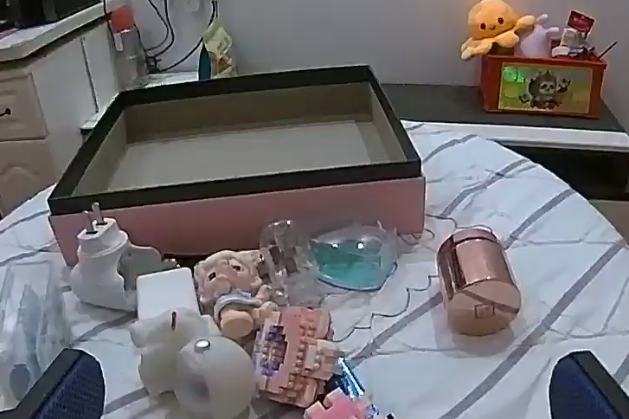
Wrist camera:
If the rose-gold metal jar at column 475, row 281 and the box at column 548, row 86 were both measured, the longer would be the box.
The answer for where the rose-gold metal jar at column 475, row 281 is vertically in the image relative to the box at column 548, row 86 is down.
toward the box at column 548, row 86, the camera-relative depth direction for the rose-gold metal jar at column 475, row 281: farther
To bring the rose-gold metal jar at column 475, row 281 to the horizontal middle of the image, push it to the left.
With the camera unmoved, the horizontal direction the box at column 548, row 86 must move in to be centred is left.
